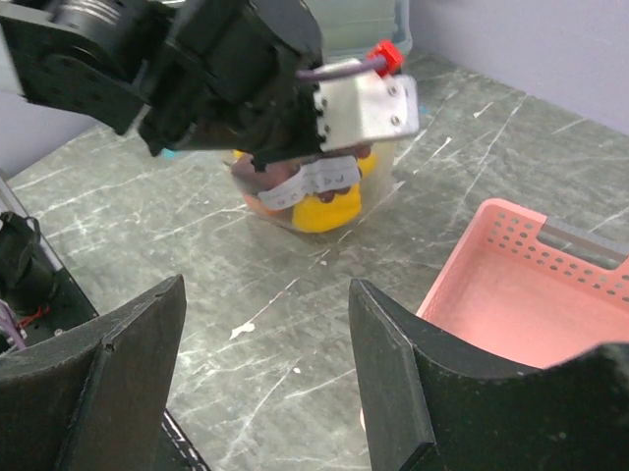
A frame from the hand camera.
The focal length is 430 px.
Question: If you stretched a string from point x=318, y=113 straight to the pink basket at x=547, y=285, how long would it be (cm)? Return JSON.
Answer: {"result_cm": 36.4}

Question: If you stretched a string from point x=585, y=177 straight to point x=113, y=398, how long would it be (cm)? Return JSON.
Answer: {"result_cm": 67.2}

Question: If you stretched a string from point x=201, y=176 straight to point x=394, y=325, how long would it be (cm)? Return JSON.
Answer: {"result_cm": 60.5}

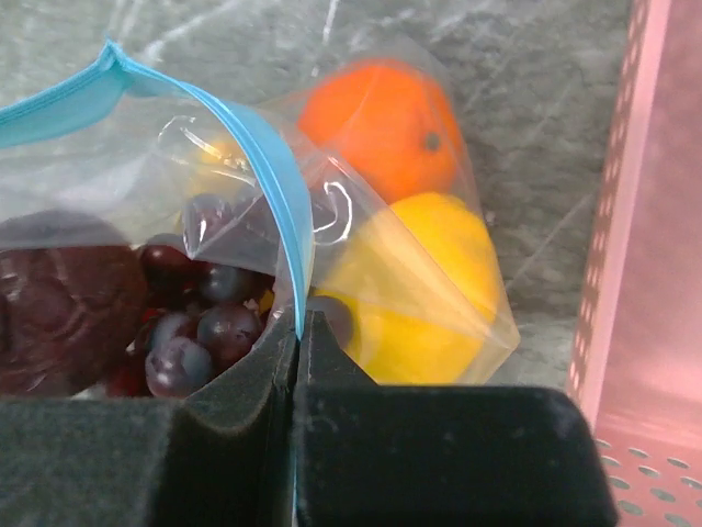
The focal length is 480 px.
Question: If you stretched a string from the dark reddish round fruit at x=40, y=304 straight to point x=242, y=89, how long would it be (cm)? Return JSON.
Answer: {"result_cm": 18.0}

Question: If you stretched a string from point x=569, y=347 straight to point x=491, y=82, how long would it be (cm)? Return JSON.
Answer: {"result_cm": 13.7}

Question: If you stretched a string from point x=699, y=482 straight to point x=454, y=51, how long would it be (cm)? Return JSON.
Answer: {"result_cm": 21.9}

